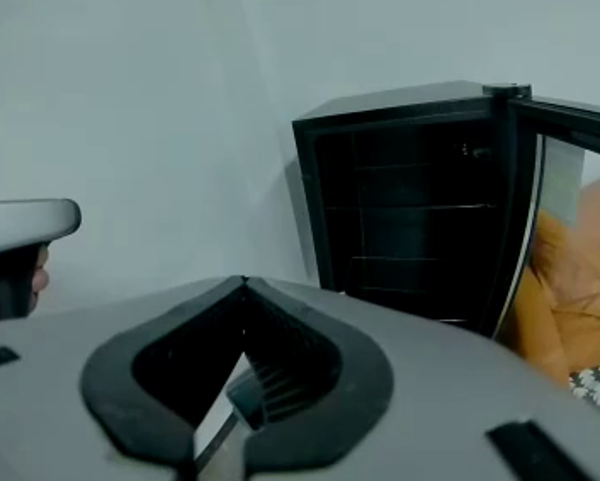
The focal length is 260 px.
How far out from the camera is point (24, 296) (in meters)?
0.121

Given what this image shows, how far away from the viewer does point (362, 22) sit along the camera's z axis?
0.524 metres

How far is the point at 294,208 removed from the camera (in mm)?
900

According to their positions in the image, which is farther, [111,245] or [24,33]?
[111,245]

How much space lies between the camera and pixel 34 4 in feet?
0.561

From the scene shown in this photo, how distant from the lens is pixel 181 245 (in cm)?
65.0

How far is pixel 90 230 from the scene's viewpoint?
41.4 centimetres

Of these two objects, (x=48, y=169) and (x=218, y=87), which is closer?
(x=48, y=169)

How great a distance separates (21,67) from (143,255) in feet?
1.552

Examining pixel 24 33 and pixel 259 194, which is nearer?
pixel 24 33

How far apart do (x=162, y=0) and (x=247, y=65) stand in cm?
32.0

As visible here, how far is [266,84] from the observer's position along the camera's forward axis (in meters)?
0.668

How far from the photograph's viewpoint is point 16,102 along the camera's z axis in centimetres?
22.3

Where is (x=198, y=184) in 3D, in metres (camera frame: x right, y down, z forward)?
(-0.286, -0.149, 0.674)

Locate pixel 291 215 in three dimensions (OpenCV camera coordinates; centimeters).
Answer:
(-2.8, -8.7, 90.4)

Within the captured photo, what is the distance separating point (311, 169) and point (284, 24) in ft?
1.632

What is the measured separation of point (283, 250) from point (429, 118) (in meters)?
0.742

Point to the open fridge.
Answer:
(413,216)
